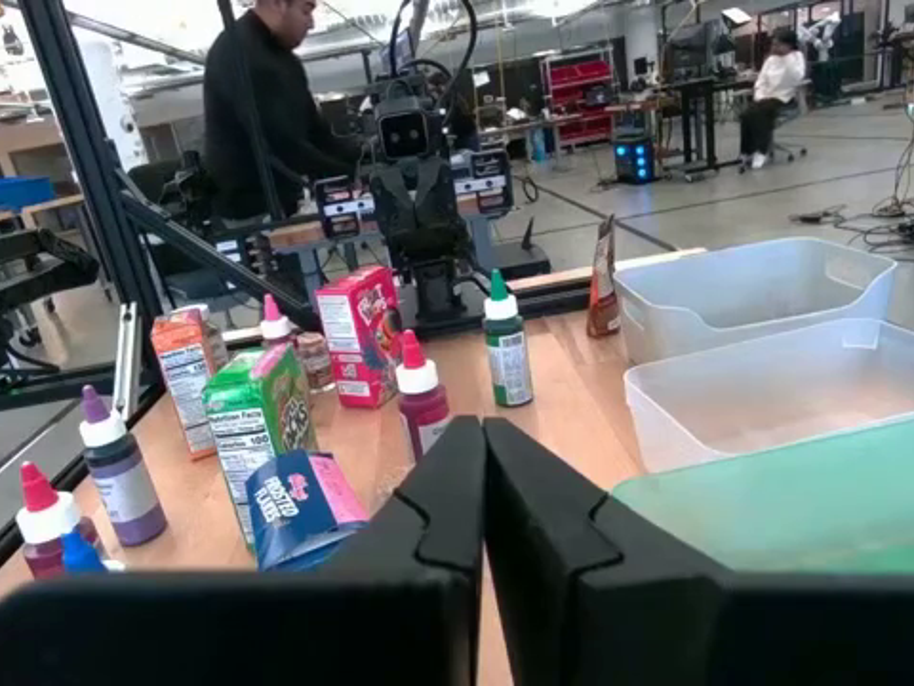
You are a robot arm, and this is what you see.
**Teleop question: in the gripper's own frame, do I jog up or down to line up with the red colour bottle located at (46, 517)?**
Move the gripper down.

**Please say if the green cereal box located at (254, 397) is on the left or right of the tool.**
Left for the green cereal box.

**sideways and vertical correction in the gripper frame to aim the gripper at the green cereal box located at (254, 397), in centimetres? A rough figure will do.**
Move 12 cm left and 11 cm down.

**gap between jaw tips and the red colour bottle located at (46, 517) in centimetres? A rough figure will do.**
The gap is 30 cm.

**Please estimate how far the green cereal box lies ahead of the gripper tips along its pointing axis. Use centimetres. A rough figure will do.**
About 24 cm.

